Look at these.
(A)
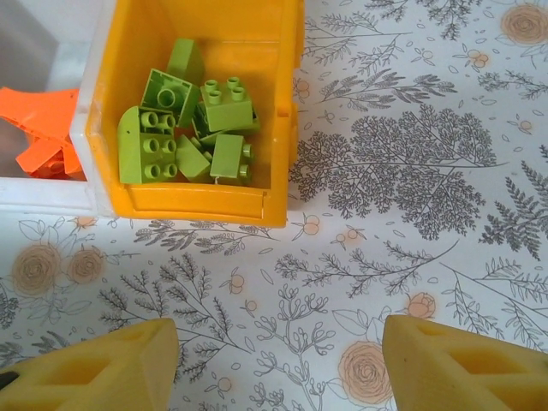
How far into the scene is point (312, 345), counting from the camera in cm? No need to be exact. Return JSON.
{"result_cm": 23}
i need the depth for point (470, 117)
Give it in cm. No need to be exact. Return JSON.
{"result_cm": 26}
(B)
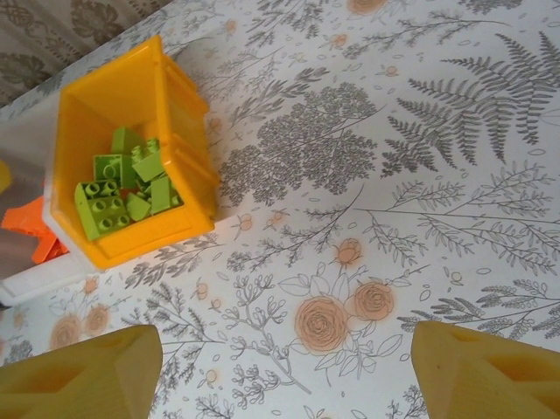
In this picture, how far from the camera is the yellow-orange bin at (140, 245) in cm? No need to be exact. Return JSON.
{"result_cm": 29}
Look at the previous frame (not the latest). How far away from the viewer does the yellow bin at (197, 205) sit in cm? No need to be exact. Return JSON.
{"result_cm": 22}
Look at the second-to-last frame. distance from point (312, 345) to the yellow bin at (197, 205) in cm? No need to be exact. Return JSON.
{"result_cm": 12}
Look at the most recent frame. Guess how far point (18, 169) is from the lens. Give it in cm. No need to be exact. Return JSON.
{"result_cm": 38}
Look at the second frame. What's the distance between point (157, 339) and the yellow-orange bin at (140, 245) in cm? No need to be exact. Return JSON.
{"result_cm": 21}
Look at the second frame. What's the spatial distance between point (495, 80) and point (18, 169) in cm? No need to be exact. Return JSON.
{"result_cm": 48}
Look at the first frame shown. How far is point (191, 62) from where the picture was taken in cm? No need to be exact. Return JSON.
{"result_cm": 26}
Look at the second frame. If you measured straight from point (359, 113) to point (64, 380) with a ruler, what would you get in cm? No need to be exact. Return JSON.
{"result_cm": 27}
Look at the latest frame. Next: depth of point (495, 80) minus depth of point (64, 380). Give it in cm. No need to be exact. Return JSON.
{"result_cm": 18}
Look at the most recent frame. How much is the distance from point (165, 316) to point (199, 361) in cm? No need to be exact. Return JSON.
{"result_cm": 5}
